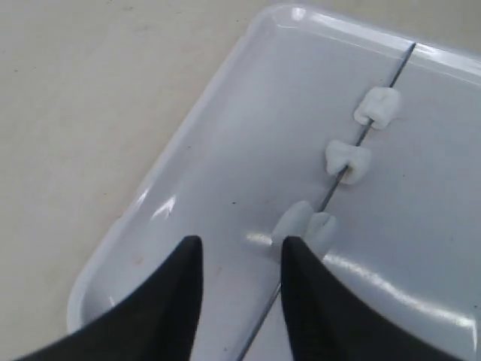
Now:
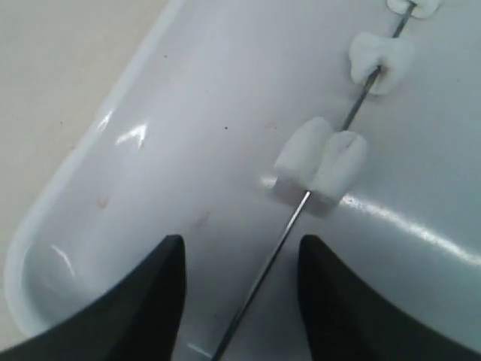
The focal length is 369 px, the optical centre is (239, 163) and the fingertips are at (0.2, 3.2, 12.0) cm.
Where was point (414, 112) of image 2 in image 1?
[371, 200]
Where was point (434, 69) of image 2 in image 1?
[386, 169]
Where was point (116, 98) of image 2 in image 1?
[153, 177]
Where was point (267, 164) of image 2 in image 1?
[265, 234]
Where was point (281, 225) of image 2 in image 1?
[276, 280]
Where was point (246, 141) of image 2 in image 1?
[250, 216]
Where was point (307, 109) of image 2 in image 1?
[295, 191]
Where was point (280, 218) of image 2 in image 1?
[275, 273]
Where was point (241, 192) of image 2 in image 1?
[246, 255]
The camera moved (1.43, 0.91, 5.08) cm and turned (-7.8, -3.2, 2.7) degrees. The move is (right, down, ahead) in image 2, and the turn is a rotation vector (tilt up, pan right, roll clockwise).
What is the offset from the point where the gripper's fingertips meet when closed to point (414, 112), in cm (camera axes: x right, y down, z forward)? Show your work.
Match in image 1: (371, 200)
Lens distortion: small
Corrected for the turn = (371, 200) rotated by (7.8, 3.2, -2.7) degrees = (395, 143)
Shift in y = 143 - 112 = 31 px
Pixels from centre = 143 - 163 = -20 px
Depth = (focal length · move down - pixels from centre · move ahead) / shift = (369 · 0.91 - (-20) · 5.08) / 31 = (335.79 - (-101.6)) / 31 = 437.39 / 31 = 14.1 cm
Right of the camera = (x - centre x) · depth / focal length = (414 - 239) · 14.1 / 369 = 6.7 cm
Down from the camera = (y - centre y) · depth / focal length = (112 - 163) · 14.1 / 369 = -1.9 cm
From the fingertips = (right, down, depth) - fingertips = (6.7, -1.9, 14.1) - (0.2, 3.2, 12.0) = (6.5, -5.1, 2.1) cm
Would closing now pinch that exact spot? no
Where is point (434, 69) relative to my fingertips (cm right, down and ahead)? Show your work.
Match in image 1: (386, 169)
Lens distortion: small
Corrected for the turn = (386, 169) rotated by (7.8, 3.2, -2.7) degrees = (411, 110)
Shift in y = 110 - 69 = 41 px
Pixels from centre = 110 - 163 = -53 px
Depth = (focal length · move down - pixels from centre · move ahead) / shift = (369 · 0.91 - (-53) · 5.08) / 41 = (335.79 - (-269.24)) / 41 = 605.03 / 41 = 14.8 cm
Right of the camera = (x - centre x) · depth / focal length = (434 - 239) · 14.8 / 369 = 7.8 cm
Down from the camera = (y - centre y) · depth / focal length = (69 - 163) · 14.8 / 369 = -3.8 cm
From the fingertips = (right, down, depth) - fingertips = (7.8, -3.8, 14.8) - (0.2, 3.2, 12.0) = (7.6, -7.0, 2.8) cm
Would closing now pinch that exact spot? no
